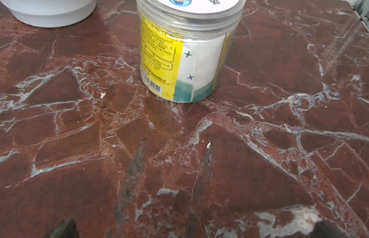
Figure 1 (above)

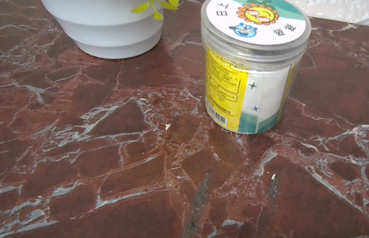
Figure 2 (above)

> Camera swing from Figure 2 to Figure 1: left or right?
right
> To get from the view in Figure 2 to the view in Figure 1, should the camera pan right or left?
right
